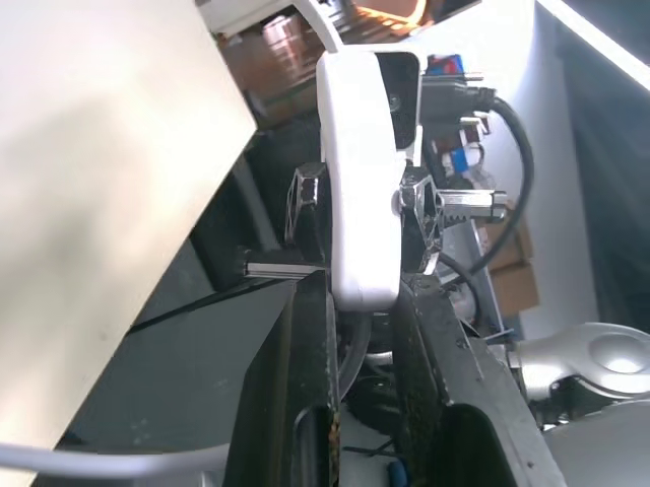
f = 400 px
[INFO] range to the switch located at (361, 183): 84 mm
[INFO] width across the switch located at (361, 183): 16 mm
